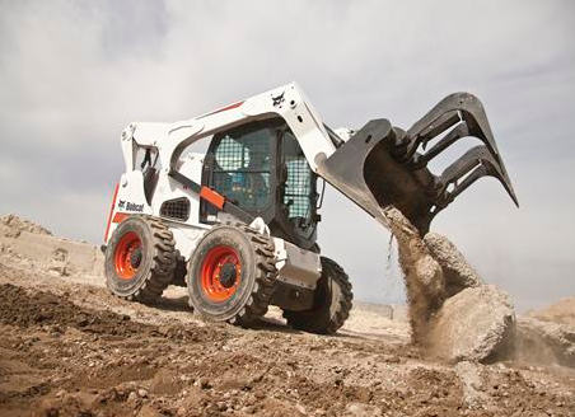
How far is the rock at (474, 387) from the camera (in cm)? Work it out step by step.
Endpoints: (465, 361), (477, 408)
Physical span ≈ 31.6 cm
Apparent span = √((477 − 465)² + (408 − 361)²) = 49 px
Focal length ≈ 580 px
Distance = focal length × physical span ÷ apparent span = 580 × 31.6 ÷ 49 = 374.0 cm
